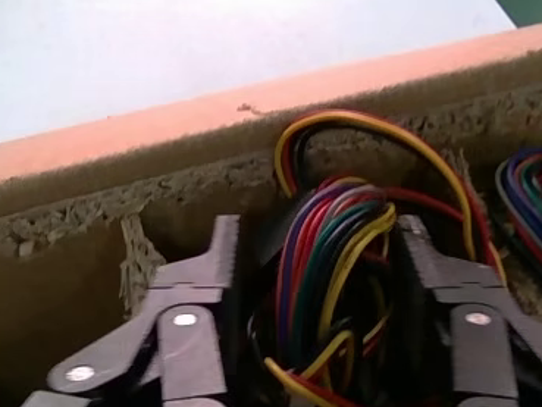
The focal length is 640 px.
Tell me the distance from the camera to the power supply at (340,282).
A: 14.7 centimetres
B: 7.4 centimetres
A
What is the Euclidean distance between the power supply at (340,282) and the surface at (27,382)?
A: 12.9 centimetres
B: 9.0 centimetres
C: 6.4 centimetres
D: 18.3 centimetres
A
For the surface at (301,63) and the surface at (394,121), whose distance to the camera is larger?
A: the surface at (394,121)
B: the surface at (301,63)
B
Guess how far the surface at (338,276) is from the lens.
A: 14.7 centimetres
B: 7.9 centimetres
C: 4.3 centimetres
A
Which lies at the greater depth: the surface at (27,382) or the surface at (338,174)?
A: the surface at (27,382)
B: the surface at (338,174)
A
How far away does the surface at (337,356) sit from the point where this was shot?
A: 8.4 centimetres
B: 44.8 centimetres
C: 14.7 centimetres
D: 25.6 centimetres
C
